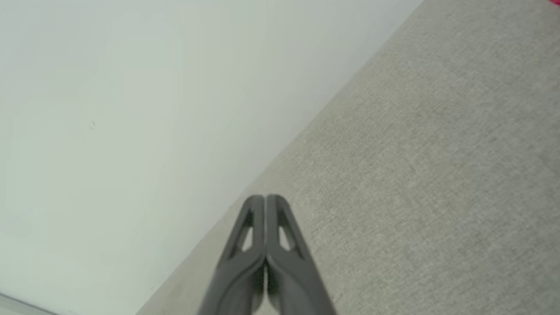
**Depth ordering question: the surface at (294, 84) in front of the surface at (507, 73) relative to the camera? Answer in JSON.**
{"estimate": false}

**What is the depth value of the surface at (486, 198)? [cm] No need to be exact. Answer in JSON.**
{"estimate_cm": 19}

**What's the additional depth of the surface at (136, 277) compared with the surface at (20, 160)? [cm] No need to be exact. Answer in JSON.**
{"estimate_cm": 18}

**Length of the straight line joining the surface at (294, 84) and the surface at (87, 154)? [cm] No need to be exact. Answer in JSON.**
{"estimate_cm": 44}

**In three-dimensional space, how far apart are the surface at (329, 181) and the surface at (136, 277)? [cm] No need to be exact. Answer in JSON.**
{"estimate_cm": 76}

